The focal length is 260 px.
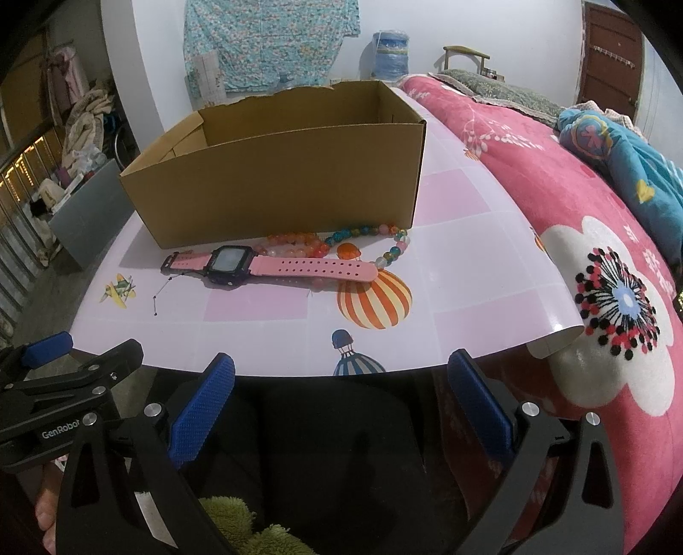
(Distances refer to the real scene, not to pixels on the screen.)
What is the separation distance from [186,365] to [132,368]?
7.1cm

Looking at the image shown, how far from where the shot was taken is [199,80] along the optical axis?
1300 millimetres

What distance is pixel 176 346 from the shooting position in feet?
0.637

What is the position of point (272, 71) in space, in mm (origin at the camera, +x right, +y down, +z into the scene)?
(-500, -1588, 1468)

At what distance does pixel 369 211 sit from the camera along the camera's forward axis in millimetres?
239

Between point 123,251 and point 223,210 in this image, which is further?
point 123,251

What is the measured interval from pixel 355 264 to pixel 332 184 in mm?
72

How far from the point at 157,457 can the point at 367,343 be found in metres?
0.160

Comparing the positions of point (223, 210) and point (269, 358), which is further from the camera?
point (223, 210)

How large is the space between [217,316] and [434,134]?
1.422ft

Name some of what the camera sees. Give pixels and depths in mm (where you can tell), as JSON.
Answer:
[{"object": "watch", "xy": [273, 265], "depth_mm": 228}, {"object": "red flowered blanket", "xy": [576, 205]}, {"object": "beads", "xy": [339, 235], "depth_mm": 252}, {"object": "box", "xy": [278, 188], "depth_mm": 216}]

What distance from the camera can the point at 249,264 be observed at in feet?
0.750

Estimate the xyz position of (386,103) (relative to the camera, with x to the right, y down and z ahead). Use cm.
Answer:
(6.2, -23.3, 28.1)

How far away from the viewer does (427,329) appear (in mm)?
189

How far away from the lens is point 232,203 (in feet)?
0.743

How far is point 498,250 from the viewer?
0.702 feet

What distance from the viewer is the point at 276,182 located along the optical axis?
8.26 inches
